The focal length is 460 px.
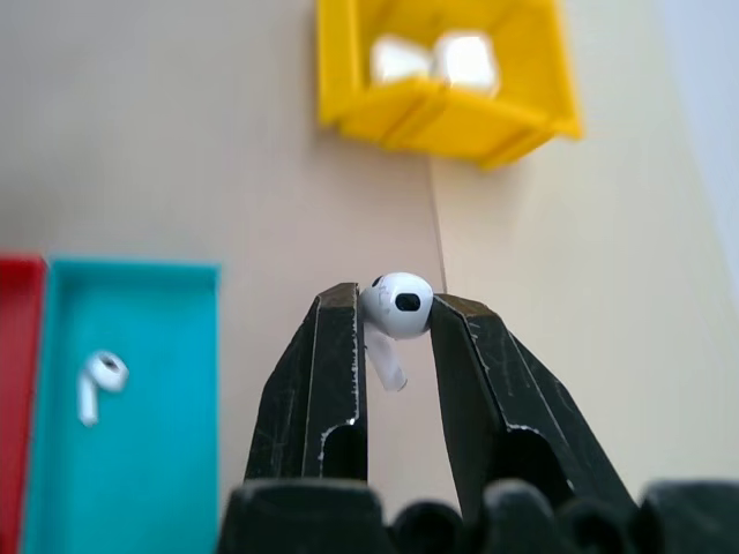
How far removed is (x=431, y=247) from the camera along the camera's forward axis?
1.031 feet

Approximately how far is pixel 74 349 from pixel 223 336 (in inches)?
2.61

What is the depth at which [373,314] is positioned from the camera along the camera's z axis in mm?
99

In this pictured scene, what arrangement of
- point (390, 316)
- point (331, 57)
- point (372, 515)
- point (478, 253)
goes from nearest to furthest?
1. point (372, 515)
2. point (390, 316)
3. point (331, 57)
4. point (478, 253)

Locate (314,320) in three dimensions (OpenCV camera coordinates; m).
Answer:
(-0.008, 0.008, 0.078)

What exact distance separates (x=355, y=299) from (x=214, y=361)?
0.538 feet

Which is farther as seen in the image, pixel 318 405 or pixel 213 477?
pixel 213 477

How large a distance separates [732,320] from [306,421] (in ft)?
1.885

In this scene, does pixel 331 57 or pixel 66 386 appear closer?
pixel 66 386

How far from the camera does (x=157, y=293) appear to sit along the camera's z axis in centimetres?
22.3

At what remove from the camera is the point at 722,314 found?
47.0 centimetres

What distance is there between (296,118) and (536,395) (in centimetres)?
25.9

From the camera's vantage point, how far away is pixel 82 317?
8.06 inches

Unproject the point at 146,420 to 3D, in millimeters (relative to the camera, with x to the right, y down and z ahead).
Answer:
(-101, 67, 210)

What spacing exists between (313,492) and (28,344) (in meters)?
0.201

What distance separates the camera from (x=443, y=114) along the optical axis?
0.263 metres

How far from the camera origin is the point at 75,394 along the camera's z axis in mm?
197

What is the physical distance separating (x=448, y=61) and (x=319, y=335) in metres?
0.290

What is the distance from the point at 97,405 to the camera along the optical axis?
0.201m

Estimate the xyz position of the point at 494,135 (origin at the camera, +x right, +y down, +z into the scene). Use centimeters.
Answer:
(8.4, -8.9, 28.9)

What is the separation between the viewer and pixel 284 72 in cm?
28.9

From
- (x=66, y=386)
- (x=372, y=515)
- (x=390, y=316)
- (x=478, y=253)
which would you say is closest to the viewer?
(x=372, y=515)

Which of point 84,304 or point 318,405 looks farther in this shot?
point 84,304
